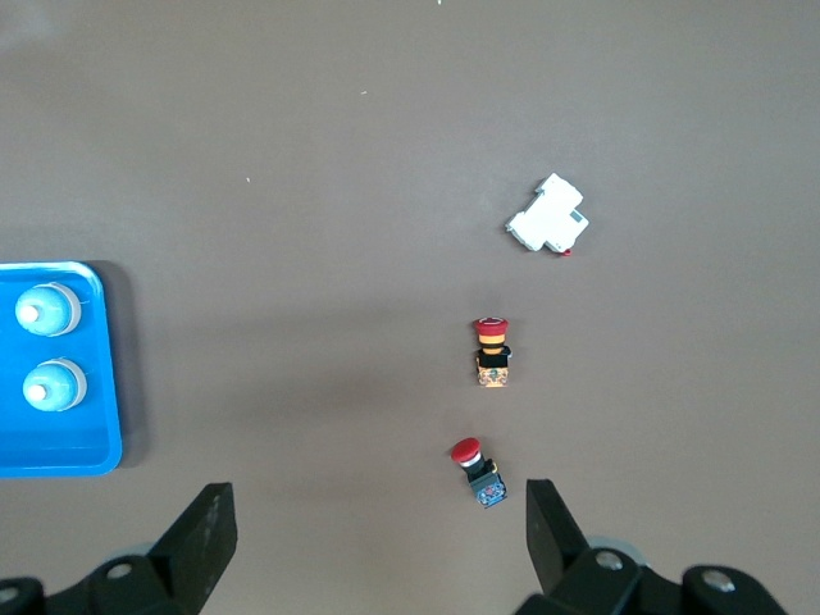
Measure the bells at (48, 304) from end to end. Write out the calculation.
True span ≈ 6.2 cm
Edge pixels: (48, 283), (48, 336)
Span in pixels = 336 − 283 = 53 px
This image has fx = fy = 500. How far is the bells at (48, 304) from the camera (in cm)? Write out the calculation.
Depth = focal length × true span ÷ span in pixels = 500 × 6.2 ÷ 53 = 58.5 cm
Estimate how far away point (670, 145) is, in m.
0.56
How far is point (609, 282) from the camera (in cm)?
58.0
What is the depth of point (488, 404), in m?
0.60
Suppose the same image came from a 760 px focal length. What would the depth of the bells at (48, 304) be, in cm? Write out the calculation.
Depth = focal length × true span ÷ span in pixels = 760 × 6.2 ÷ 53 = 88.9 cm
